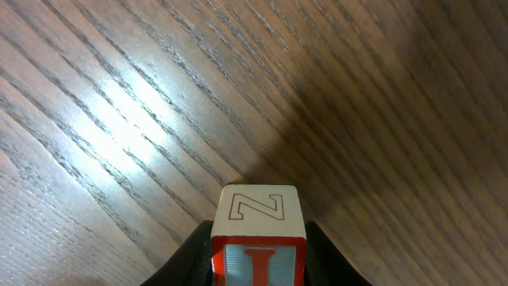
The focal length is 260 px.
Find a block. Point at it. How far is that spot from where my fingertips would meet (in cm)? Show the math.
Where the fingertips would meet: pixel (253, 234), depth ~ 9.5 cm
Block: pixel (258, 229), depth ~ 8.1 cm
Ahead = object depth - fingertip depth = 8.1 - 9.5 = -1.4 cm
Right of the fingertips ~ 0.2 cm
Down from the fingertips ~ -0.6 cm
Distance = sqrt(ahead**2 + right**2 + down**2) = sqrt((-1.4)**2 + 0.2**2 + (-0.6)**2) = 1.5 cm
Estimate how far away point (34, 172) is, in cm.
11.1
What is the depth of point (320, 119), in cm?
9.9
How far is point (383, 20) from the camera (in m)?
0.09
